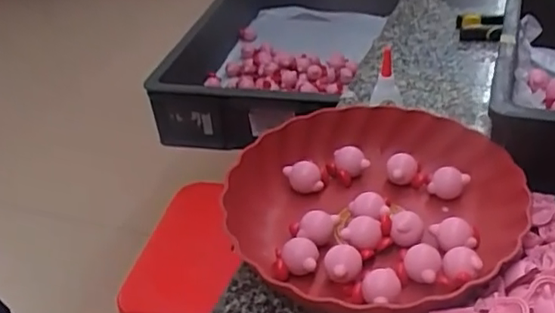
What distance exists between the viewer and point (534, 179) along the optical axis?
21.38 inches

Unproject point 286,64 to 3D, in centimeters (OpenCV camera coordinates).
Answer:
(1.9, -17.0, 113.1)

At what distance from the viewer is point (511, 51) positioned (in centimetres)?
55.5

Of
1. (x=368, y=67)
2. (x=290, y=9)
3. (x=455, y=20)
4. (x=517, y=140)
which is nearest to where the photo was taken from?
(x=517, y=140)

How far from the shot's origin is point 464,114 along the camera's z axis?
0.630 metres

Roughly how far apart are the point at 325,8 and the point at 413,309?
1.027 meters

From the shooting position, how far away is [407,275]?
0.442 meters

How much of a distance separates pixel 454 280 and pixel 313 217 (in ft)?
0.402

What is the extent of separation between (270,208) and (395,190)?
117 millimetres

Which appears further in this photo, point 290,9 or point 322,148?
point 290,9

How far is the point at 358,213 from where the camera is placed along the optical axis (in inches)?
19.44

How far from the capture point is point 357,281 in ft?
1.435

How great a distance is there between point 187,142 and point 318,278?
1.984 ft

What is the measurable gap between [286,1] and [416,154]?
0.863 metres

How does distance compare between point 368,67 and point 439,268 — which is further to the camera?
point 368,67

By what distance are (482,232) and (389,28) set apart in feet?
1.267

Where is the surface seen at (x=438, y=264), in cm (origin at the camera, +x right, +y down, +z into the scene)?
(12.2, 8.1, 43.9)

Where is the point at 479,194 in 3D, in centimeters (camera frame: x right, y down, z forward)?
(17.7, 3.3, 50.9)

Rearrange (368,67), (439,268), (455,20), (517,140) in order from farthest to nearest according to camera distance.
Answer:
(455,20), (368,67), (517,140), (439,268)

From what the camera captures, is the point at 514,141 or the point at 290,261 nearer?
the point at 290,261

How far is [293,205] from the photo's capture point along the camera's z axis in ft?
1.759

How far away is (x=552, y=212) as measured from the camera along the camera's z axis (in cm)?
47.0

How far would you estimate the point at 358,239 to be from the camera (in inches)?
18.80
